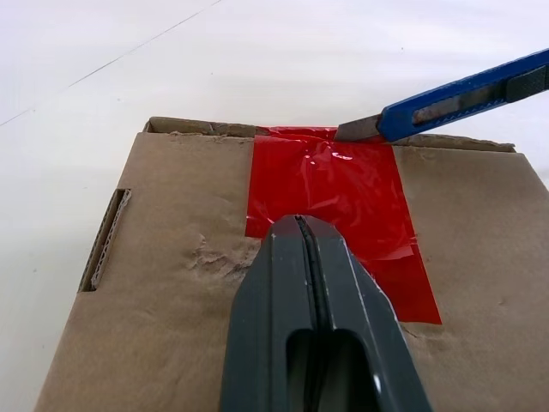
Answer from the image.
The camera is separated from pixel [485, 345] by 0.089 meters.
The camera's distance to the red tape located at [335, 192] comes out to 0.113 meters.
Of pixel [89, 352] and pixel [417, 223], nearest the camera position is pixel [89, 352].
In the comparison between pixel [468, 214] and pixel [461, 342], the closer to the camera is pixel [461, 342].
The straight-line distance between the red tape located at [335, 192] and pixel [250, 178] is 0.029 meters.
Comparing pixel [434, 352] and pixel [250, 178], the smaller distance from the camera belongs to pixel [434, 352].
